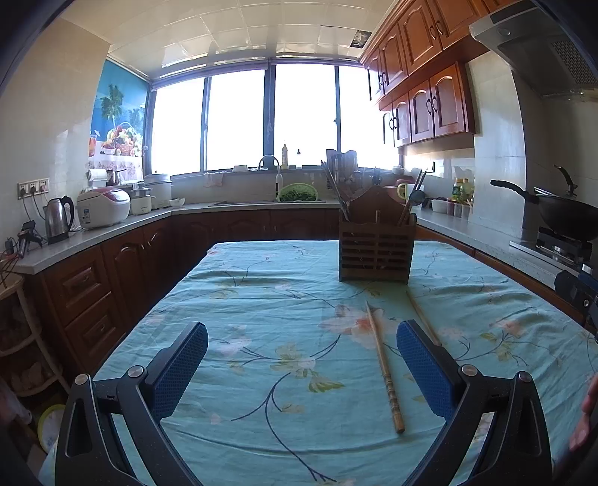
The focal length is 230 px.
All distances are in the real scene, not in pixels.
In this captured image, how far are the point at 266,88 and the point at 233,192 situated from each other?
41.04 inches

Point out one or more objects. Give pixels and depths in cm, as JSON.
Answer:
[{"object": "blue-green floral cloth", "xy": [262, 299], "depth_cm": 43.3}, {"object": "wooden utensil holder", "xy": [376, 247], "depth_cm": 46.4}]

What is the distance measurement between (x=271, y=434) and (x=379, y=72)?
8.187 ft

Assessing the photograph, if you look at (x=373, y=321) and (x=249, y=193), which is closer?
(x=373, y=321)

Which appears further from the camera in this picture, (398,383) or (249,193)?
(249,193)

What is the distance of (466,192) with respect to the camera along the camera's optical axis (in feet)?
4.260

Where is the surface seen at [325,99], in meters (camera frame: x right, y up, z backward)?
(0.254, 1.419, -1.793)

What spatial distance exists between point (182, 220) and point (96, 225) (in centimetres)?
65.8

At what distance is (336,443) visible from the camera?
0.155 metres

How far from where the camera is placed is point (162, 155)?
1.976 m

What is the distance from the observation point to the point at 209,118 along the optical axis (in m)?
1.863

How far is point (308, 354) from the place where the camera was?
0.284 m

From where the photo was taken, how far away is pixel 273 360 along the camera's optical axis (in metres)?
0.275

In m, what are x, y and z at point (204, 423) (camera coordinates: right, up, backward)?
(-0.090, -0.163, -0.174)

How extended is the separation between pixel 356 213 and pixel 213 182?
6.001 feet

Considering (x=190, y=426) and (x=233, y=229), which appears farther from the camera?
(x=233, y=229)

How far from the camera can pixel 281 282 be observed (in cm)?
49.6

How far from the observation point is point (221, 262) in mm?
613
